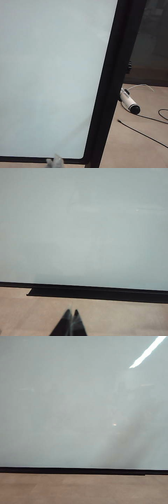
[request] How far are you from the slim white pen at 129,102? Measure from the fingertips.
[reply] Approx. 22 centimeters.
